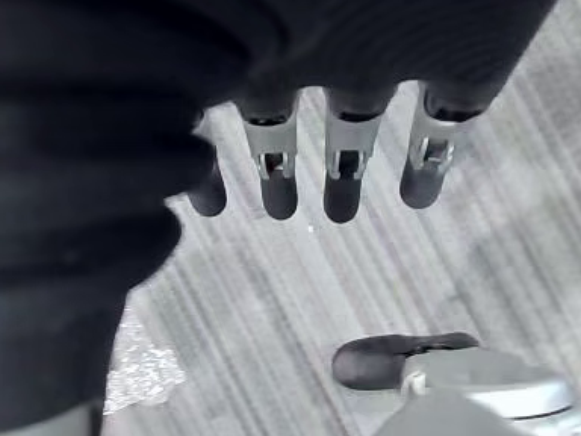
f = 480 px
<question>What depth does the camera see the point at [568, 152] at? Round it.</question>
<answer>Around 23 inches</answer>
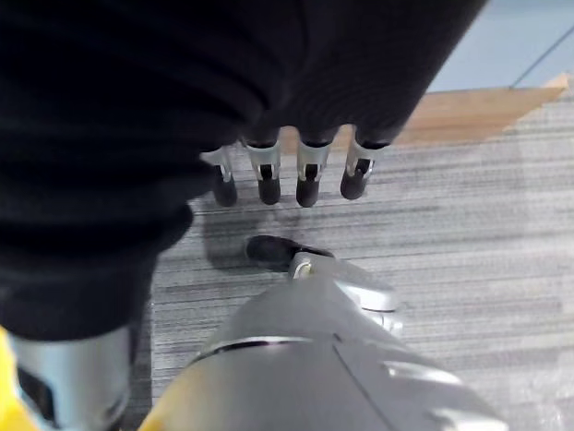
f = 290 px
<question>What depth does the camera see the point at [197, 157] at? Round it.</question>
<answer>Around 3 inches</answer>
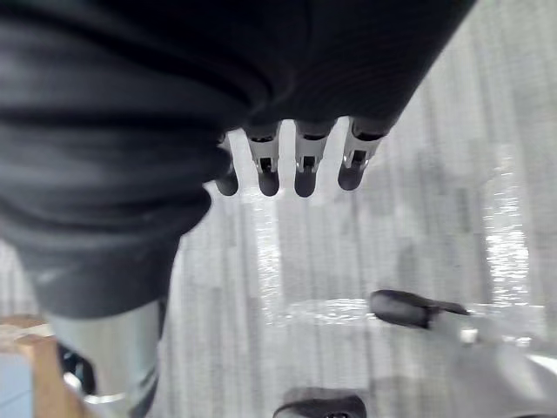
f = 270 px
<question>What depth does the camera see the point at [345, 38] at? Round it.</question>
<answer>Around 2 inches</answer>
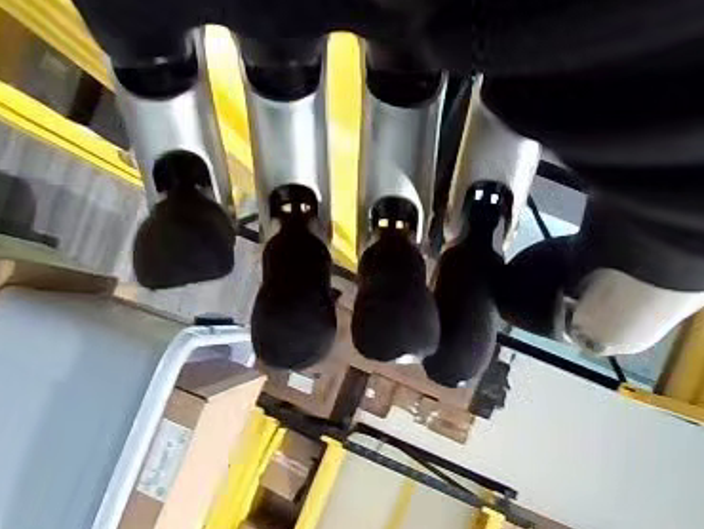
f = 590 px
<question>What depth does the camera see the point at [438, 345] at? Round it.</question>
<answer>Around 5 inches</answer>
